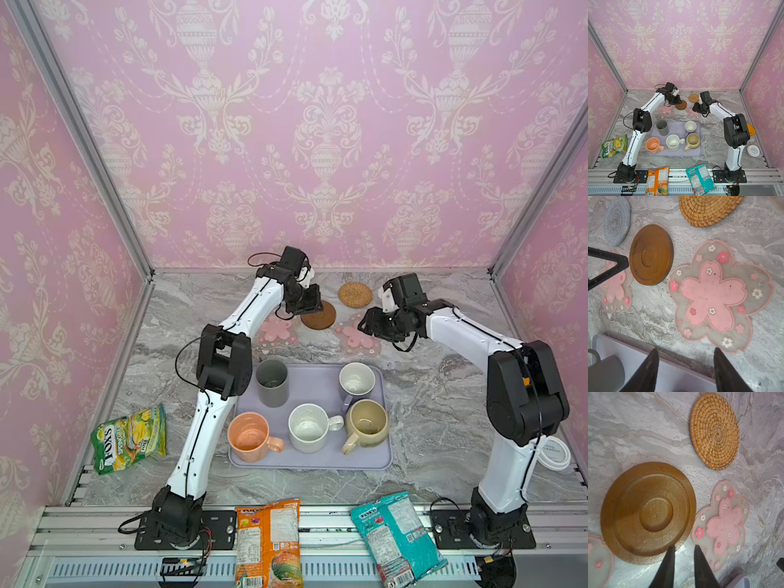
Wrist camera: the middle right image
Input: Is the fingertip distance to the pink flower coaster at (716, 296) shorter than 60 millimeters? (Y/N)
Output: N
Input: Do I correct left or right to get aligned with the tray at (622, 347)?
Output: Left
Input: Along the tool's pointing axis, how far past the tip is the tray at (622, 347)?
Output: Around 12.2 centimeters
